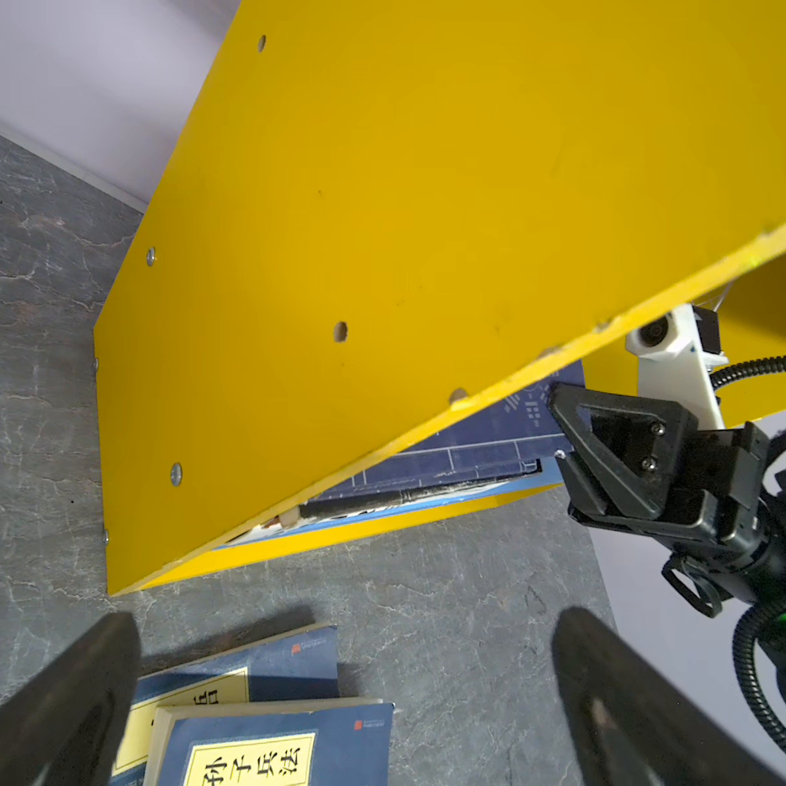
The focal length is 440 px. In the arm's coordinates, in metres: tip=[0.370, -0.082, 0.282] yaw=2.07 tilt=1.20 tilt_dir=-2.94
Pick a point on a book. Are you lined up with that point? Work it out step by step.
Book: pixel (275, 743)
Where the gripper would land if lowered vertically: (58, 704)
Offset right in the picture ≈ 0.130 m
Offset up in the picture ≈ -0.018 m
Picture right, in the arm's axes = (cos(yaw), sin(yaw)) = (cos(2.07), sin(2.07)) = (-0.479, 0.878)
Picture up, in the arm's axes = (-sin(yaw), cos(yaw)) = (-0.878, -0.479)
Move = offset right × picture right + offset up × picture up = 0.130 × (-0.479, 0.878) + (-0.018) × (-0.878, -0.479) = (-0.046, 0.123) m
New position = tip + move = (0.370, -0.082) + (-0.046, 0.123) = (0.324, 0.041) m
Distance to move = √((-0.046)² + 0.123²) = 0.131 m
Lined up (within 0.02 m)? 0.131 ≥ 0.02, so no
